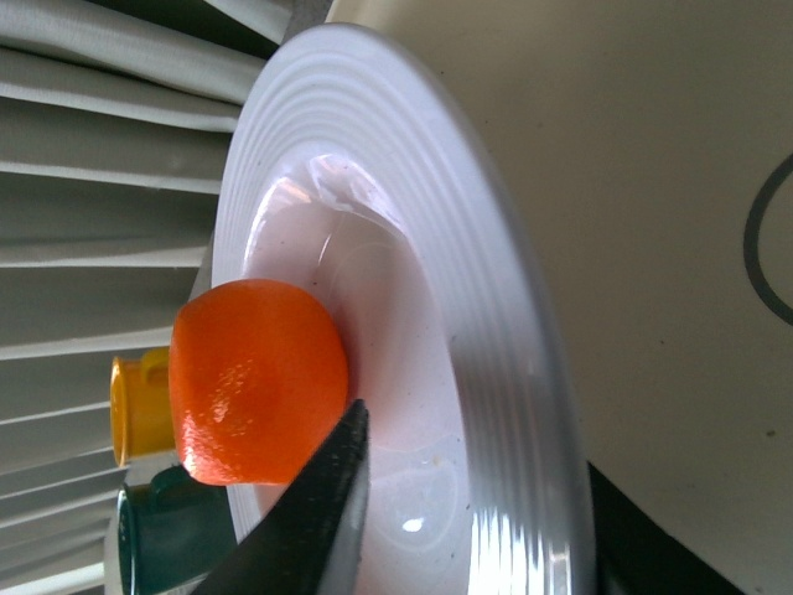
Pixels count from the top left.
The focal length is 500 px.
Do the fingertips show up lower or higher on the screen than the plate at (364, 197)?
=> The fingertips are lower in the picture.
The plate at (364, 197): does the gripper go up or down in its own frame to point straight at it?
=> Go up.
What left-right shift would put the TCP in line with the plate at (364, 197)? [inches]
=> Estimate: 0.7 inches left.
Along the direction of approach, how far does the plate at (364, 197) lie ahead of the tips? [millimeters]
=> Something like 53 millimeters.
